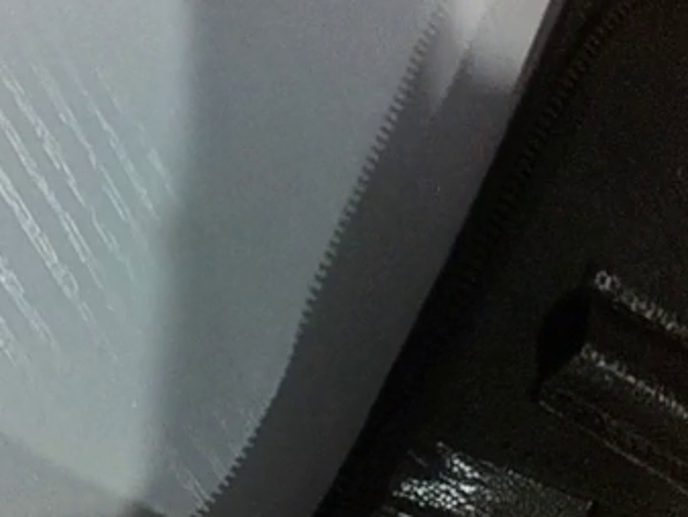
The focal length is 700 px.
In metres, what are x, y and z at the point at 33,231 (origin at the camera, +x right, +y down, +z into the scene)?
(-0.038, -0.003, 0.079)

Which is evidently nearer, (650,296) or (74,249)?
(74,249)

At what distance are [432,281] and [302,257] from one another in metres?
0.02

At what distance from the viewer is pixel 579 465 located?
103 mm

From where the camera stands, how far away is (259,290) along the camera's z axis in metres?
0.09

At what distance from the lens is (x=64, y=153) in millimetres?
80

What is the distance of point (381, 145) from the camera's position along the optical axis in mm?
97

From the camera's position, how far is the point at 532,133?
9.6 centimetres

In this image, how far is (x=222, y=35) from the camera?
8.7cm

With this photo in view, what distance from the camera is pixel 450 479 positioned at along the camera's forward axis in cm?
9.5

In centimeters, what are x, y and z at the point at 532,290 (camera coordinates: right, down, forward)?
(2.7, 0.4, 9.7)

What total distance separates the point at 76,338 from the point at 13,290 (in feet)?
0.03

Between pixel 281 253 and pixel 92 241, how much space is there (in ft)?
0.08

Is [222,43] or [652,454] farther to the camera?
[652,454]

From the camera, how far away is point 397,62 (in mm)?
97

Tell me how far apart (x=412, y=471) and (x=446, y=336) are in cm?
1.9

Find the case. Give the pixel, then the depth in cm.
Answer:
(668, 180), 10.5 cm
